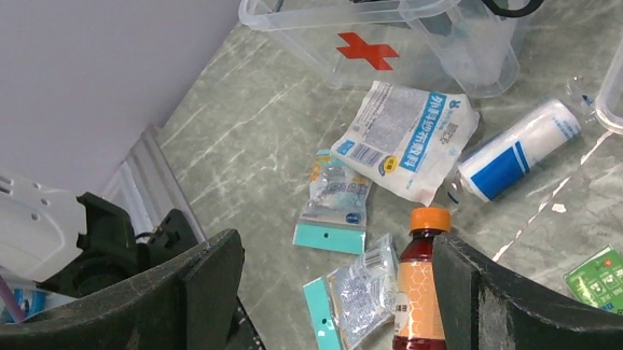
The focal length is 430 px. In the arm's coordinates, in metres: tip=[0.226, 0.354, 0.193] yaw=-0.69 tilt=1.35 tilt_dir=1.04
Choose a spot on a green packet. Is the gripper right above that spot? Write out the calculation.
Green packet: pixel (605, 282)
Where the gripper would land: (501, 303)
Gap right in the image ≈ 0.065 m
Gap up in the image ≈ 0.003 m
Image right, in the arm's axes = (cos(yaw), sin(yaw)) = (cos(-0.69), sin(-0.69)) = (0.771, -0.637)
Image up, in the arm's axes = (-sin(yaw), cos(yaw)) = (0.637, 0.771)
Move = gap right × image right + gap up × image up = 0.065 × (0.771, -0.637) + 0.003 × (0.637, 0.771) = (0.052, -0.039) m
Goal = tip + move = (0.226, 0.354) + (0.052, -0.039) = (0.278, 0.315) m
Length of the move = √(0.052² + (-0.039)²) = 0.065 m
Lined up (within 0.02 m)? 0.065 ≥ 0.02, so no
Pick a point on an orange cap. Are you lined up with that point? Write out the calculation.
Orange cap: pixel (425, 218)
Where the gripper would land: (501, 303)
Gap right in the image ≈ -0.035 m
Gap up in the image ≈ 0.057 m
Image right, in the arm's axes = (cos(yaw), sin(yaw)) = (cos(-0.69), sin(-0.69)) = (0.771, -0.637)
Image up, in the arm's axes = (-sin(yaw), cos(yaw)) = (0.637, 0.771)
Move = gap right × image right + gap up × image up = -0.035 × (0.771, -0.637) + 0.057 × (0.637, 0.771) = (0.009, 0.066) m
Goal = tip + move = (0.226, 0.354) + (0.009, 0.066) = (0.235, 0.420) m
Length of the move = √(0.009² + 0.066²) = 0.067 m
Lined up (within 0.02 m)? 0.067 ≥ 0.02, so no
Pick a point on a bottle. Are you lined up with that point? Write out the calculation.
Bottle: pixel (420, 336)
Where the gripper would land: (501, 303)
Gap right in the image ≈ -0.041 m
Gap up in the image ≈ -0.023 m
Image right, in the arm's axes = (cos(yaw), sin(yaw)) = (cos(-0.69), sin(-0.69)) = (0.771, -0.637)
Image up, in the arm's axes = (-sin(yaw), cos(yaw)) = (0.637, 0.771)
Move = gap right × image right + gap up × image up = -0.041 × (0.771, -0.637) + (-0.023) × (0.637, 0.771) = (-0.046, 0.008) m
Goal = tip + move = (0.226, 0.354) + (-0.046, 0.008) = (0.180, 0.362) m
Length of the move = √((-0.046)² + 0.008²) = 0.047 m
Lined up (within 0.02 m)? 0.047 ≥ 0.02, so no
